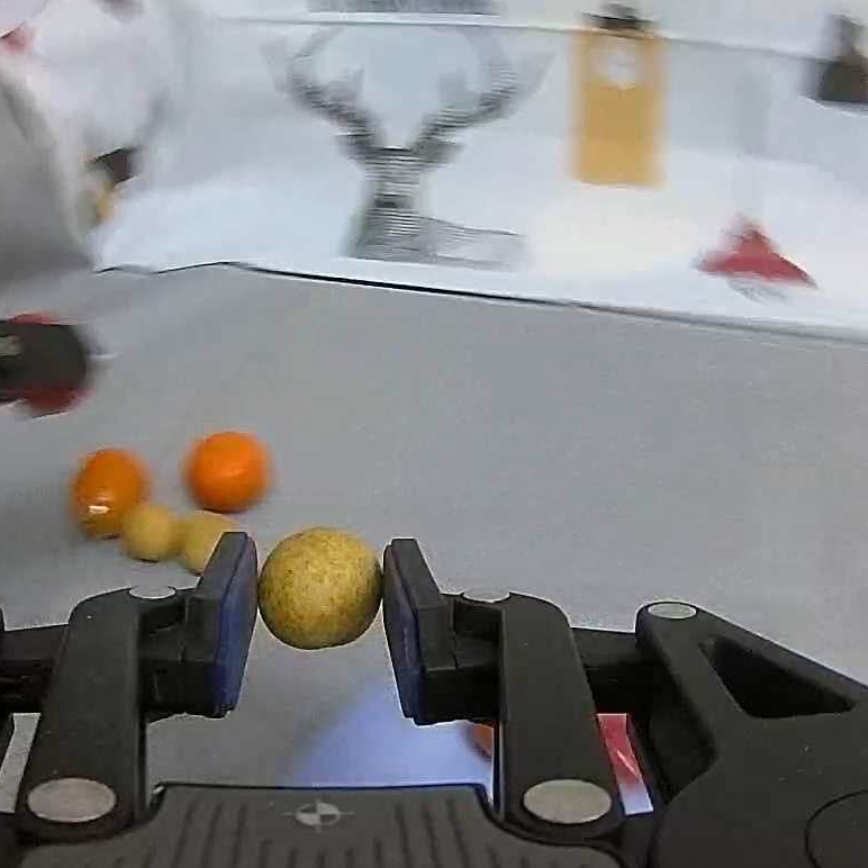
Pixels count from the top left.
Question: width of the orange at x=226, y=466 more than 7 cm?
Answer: No

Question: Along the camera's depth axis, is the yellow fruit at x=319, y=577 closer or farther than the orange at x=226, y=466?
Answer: Closer

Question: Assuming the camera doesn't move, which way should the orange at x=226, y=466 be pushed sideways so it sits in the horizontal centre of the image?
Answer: Right

